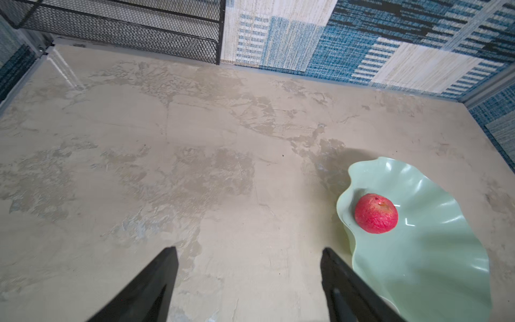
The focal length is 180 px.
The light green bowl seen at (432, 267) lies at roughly 28.6 cm from the camera.
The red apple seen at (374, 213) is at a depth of 27.8 cm.
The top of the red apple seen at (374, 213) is 5.6 cm above the table.
